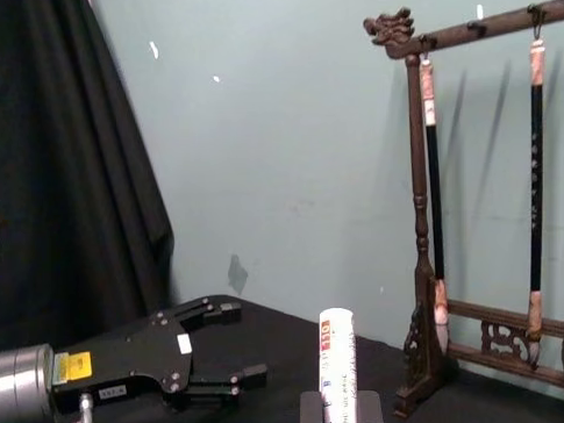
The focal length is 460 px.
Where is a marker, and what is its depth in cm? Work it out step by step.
Pixel: (337, 375)
Edges: (323, 403), (357, 402)
Apparent size = sqrt((357 - 323)**2 + (403 - 402)**2) = 34 px
Real size ~ 1.1 cm
Distance from the camera = focal length * real size / apparent size = 460 * 1.1 / 34 = 14.9 cm
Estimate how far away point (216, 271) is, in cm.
87.4
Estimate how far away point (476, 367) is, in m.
0.492
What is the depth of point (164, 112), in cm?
83.6
